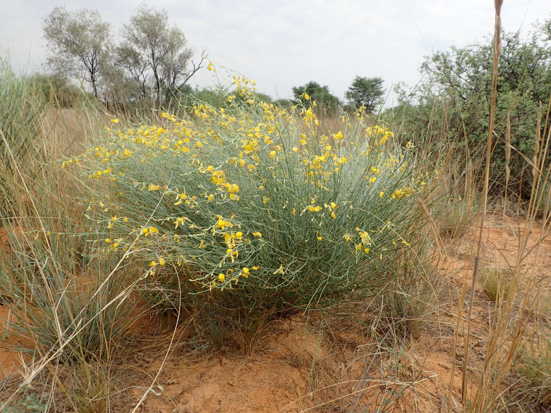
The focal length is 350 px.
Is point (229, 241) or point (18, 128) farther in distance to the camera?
point (18, 128)

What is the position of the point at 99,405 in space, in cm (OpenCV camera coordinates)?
(-82, 93, 165)

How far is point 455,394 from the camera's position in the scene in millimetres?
1764

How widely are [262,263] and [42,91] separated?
155 inches

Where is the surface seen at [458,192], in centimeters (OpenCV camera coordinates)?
(216, -16, 414)

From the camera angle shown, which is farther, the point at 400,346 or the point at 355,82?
the point at 355,82

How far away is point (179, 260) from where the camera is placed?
5.55ft

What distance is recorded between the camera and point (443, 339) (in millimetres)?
2150

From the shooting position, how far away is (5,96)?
10.7 ft

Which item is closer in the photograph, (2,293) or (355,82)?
(2,293)

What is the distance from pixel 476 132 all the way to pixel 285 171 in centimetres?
262

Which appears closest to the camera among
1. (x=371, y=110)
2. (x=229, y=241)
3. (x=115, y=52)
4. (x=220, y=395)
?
(x=229, y=241)

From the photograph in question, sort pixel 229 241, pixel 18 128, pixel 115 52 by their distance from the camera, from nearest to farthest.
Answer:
pixel 229 241 → pixel 18 128 → pixel 115 52

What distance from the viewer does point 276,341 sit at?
2.10 meters

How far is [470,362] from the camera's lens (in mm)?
1925

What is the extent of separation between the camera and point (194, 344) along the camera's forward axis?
2.06 m

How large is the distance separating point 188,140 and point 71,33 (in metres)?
21.6

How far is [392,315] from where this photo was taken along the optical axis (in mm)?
2199

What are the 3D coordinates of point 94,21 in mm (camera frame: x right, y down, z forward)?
(-10030, -10253, 19422)

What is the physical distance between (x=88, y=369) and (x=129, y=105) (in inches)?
206

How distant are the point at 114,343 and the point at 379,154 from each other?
1.96m

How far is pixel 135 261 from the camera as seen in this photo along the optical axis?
6.84ft

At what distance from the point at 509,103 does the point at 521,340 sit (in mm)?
3240
